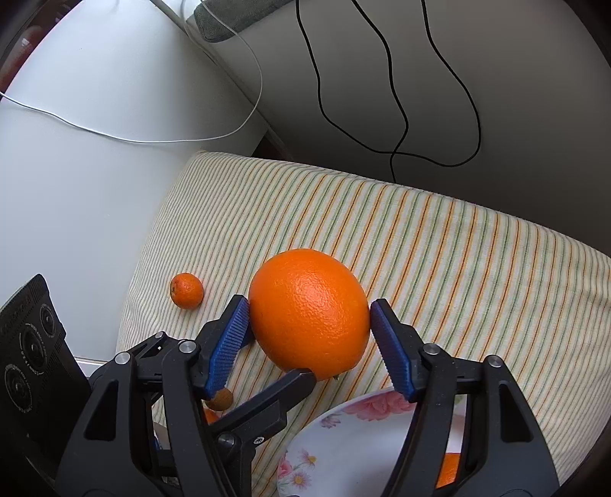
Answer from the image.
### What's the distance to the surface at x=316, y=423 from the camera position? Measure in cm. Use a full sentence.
The image puts the surface at x=316, y=423 at a depth of 11cm.

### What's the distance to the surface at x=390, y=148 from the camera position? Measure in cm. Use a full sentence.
The image puts the surface at x=390, y=148 at a depth of 35cm.

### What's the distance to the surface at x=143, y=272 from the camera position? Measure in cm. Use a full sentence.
The image puts the surface at x=143, y=272 at a depth of 31cm.

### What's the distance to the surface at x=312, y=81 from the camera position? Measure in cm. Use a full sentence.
The image puts the surface at x=312, y=81 at a depth of 28cm.

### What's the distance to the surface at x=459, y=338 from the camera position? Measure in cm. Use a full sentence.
The image puts the surface at x=459, y=338 at a depth of 12cm.

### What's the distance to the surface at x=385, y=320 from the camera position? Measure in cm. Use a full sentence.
The image puts the surface at x=385, y=320 at a depth of 9cm.

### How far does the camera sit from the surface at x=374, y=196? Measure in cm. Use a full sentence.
In camera coordinates, the surface at x=374, y=196 has a depth of 18cm.

